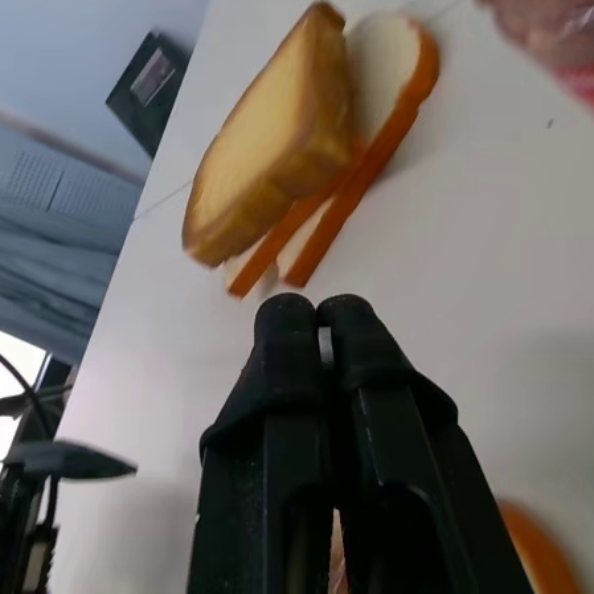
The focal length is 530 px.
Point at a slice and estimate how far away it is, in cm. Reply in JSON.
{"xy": [281, 147], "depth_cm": 23.7}
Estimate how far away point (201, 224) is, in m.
0.298
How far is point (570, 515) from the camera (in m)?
0.123
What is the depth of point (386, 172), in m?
0.240
